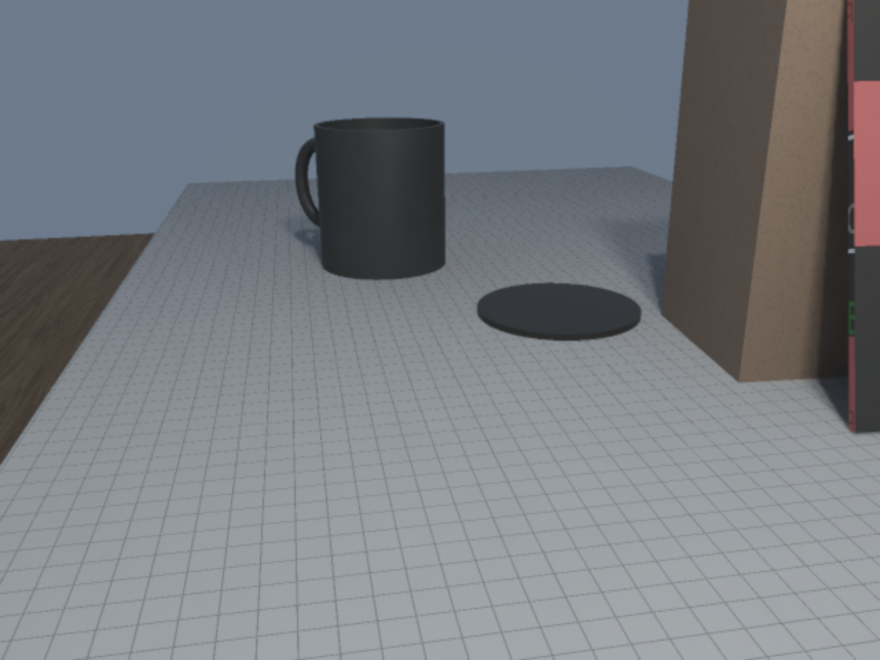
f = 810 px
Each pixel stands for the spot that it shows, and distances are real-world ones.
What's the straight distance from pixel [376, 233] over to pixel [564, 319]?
151 millimetres
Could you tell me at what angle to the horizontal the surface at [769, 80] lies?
90°
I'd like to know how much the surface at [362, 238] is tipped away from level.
90°
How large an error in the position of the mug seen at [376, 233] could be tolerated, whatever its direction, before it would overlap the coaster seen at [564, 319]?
68 millimetres
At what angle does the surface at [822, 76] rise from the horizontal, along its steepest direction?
90°
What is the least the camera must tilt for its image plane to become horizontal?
70°
